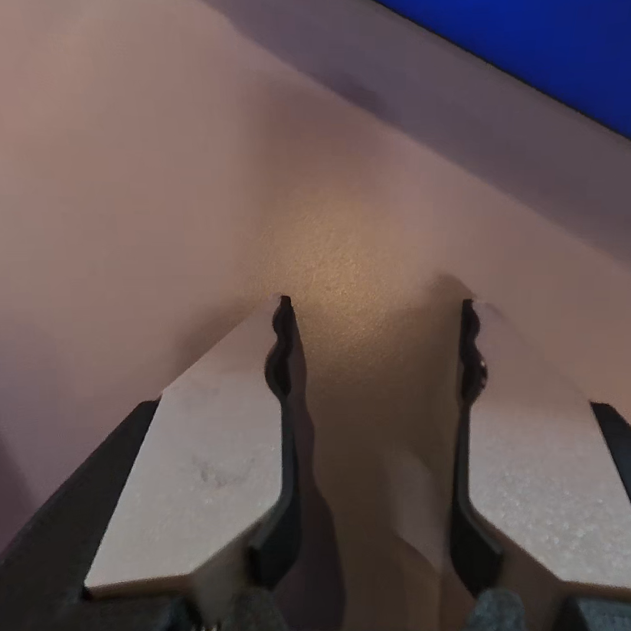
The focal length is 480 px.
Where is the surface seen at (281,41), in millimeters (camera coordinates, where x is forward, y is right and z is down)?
(193, -10, -104)

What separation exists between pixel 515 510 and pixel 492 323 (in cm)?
5.5

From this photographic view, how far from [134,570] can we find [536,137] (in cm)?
17.6

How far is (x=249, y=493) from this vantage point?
74 millimetres

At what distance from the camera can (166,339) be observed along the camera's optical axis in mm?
160

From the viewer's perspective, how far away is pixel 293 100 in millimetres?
184

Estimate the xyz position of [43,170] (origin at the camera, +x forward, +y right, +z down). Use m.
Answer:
(0.185, -0.092, -0.049)

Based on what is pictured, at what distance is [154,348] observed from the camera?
159 mm

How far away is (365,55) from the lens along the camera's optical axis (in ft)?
0.612

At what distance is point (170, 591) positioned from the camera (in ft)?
0.205

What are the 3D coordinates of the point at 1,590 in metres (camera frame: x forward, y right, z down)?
(0.065, -0.039, 0.036)

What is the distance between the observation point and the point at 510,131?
6.65 inches

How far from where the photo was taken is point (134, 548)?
0.068 meters

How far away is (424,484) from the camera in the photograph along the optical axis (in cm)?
13.5
